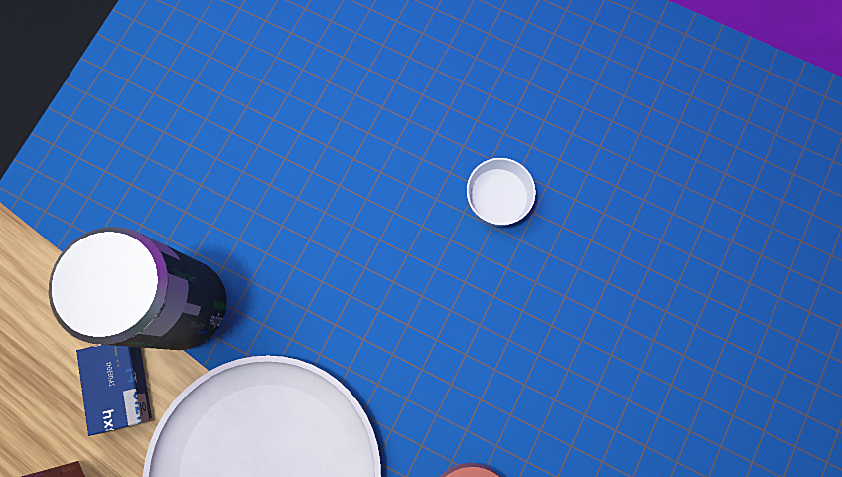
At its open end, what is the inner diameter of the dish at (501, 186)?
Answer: 1.9 inches
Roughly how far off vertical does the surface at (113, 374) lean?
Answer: 90 degrees
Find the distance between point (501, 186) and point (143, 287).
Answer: 10.3 inches
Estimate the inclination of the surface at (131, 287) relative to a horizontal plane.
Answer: 0 degrees
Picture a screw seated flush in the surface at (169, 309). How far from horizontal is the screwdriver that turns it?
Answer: 0 degrees
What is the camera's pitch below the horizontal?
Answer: 79 degrees
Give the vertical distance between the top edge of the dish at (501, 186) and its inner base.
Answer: 0.6 inches
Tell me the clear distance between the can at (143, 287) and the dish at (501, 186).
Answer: 7.4 inches
